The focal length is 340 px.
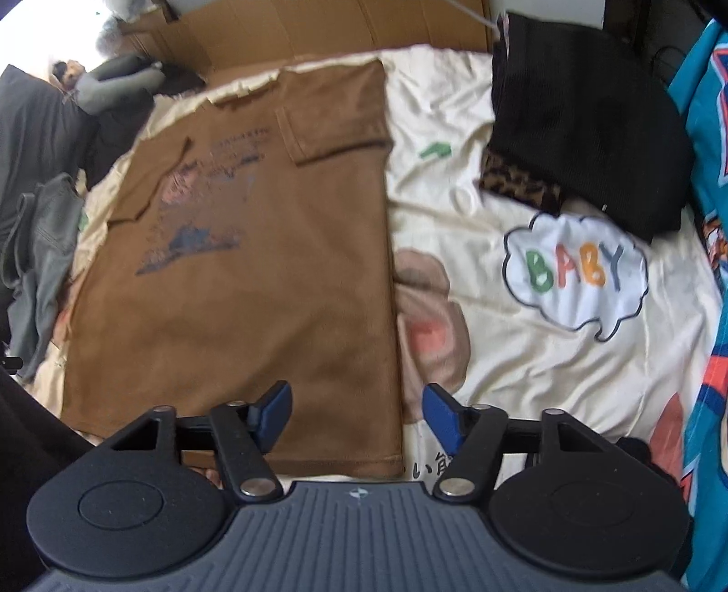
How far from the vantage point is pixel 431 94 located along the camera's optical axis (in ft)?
1.380

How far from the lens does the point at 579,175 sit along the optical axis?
27.4 cm

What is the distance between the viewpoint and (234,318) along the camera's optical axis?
344 mm

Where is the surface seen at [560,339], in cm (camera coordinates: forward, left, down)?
(26.5, -17.4, 2.7)

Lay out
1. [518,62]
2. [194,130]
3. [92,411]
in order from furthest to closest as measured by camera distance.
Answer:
[194,130] > [92,411] > [518,62]

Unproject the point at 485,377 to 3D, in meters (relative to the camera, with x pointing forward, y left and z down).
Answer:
(0.270, -0.102, 0.057)

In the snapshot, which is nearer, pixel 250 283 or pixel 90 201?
pixel 250 283

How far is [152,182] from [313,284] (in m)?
0.442

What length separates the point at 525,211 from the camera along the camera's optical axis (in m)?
0.311

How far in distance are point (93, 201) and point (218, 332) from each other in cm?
58.2

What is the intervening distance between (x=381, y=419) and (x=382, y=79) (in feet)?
1.630

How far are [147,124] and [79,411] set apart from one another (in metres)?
0.649

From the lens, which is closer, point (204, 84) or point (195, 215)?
point (195, 215)

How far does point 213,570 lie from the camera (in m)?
0.034

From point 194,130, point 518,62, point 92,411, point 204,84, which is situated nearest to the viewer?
point 518,62

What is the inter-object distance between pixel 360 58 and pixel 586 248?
0.514m

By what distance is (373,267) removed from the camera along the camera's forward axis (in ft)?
1.067

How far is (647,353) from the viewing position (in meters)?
0.235

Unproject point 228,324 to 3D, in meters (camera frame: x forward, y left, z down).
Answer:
(0.344, 0.145, 0.017)

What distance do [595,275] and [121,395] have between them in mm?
581

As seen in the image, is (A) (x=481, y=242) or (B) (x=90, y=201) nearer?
(A) (x=481, y=242)

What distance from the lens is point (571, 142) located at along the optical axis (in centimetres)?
26.7

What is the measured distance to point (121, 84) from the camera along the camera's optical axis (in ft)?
1.810
